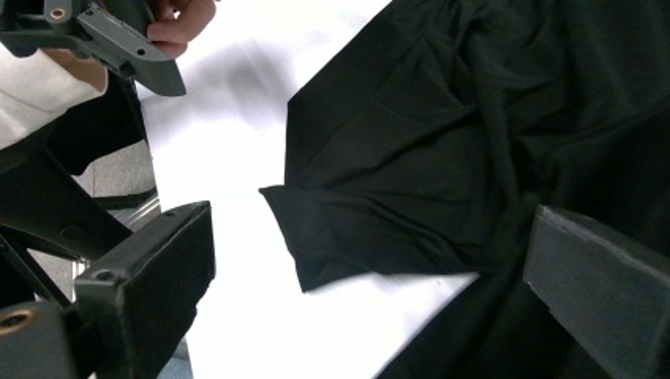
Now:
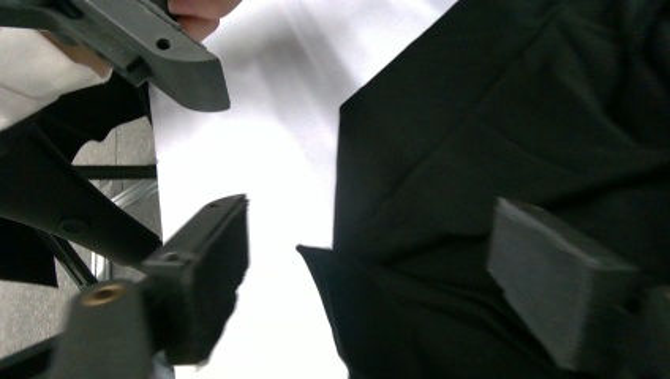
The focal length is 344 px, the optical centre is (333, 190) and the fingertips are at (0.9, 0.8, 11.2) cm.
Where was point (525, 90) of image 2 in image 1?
[404, 80]
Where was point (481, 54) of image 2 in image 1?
[378, 60]
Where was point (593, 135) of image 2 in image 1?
[439, 101]
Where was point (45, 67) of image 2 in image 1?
[55, 84]
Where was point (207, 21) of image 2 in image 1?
[178, 45]
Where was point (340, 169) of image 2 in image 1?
[288, 140]
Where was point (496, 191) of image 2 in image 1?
[383, 140]
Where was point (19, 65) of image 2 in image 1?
[36, 84]
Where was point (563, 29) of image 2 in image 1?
[428, 40]
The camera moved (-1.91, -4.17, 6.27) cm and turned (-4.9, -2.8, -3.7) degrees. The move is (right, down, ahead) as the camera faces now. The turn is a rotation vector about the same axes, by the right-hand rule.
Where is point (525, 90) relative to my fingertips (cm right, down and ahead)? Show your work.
Same point in image 1: (404, 80)
Lens distortion: small
Corrected for the turn = (404, 80) rotated by (4.9, 2.8, 3.7) degrees = (433, 51)
Disparity in x = 433 - 525 = -92 px
Pixels from centre = 433 - 333 = 100 px
Depth = (focal length * move right - pixels from centre * move ahead) / disparity = (344 * (-1.91) - 100 * 6.27) / (-92) = (-657.04 - 627) / (-92) = -1284.04 / (-92) = 14.0 cm
Right of the camera = (x - centre x) * depth / focal length = (525 - 333) * 14.0 / 344 = 7.8 cm
Down from the camera = (y - centre y) * depth / focal length = (90 - 190) * 14.0 / 344 = -4.1 cm
From the fingertips = (right, down, depth) - fingertips = (7.8, -4.1, 14.0) - (0.9, 0.8, 11.2) = (6.9, -4.9, 2.8) cm
Between the fingers? no
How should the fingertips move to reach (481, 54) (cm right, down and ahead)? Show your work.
Same point in image 1: (378, 60)
Lens distortion: small
Corrected for the turn = (378, 60) rotated by (4.9, 2.8, 3.7) degrees = (407, 28)
Disparity in x = 407 - 481 = -74 px
Pixels from centre = 407 - 333 = 74 px
Depth = (focal length * move right - pixels from centre * move ahead) / disparity = (344 * (-1.91) - 74 * 6.27) / (-74) = (-657.04 - 463.98) / (-74) = -1121.02 / (-74) = 15.1 cm
Right of the camera = (x - centre x) * depth / focal length = (481 - 333) * 15.1 / 344 = 6.5 cm
Down from the camera = (y - centre y) * depth / focal length = (54 - 190) * 15.1 / 344 = -6.0 cm
From the fingertips = (right, down, depth) - fingertips = (6.5, -6.0, 15.1) - (0.9, 0.8, 11.2) = (5.6, -6.8, 3.9) cm
Between the fingers? no
